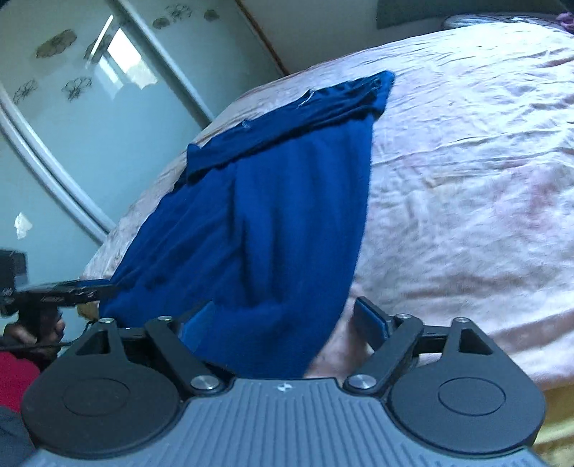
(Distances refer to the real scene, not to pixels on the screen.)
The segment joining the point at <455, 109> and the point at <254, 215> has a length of 25 cm.
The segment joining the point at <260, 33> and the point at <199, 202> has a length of 168 cm.
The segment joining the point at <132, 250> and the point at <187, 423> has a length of 41 cm.
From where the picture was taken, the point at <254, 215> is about 26 cm away.
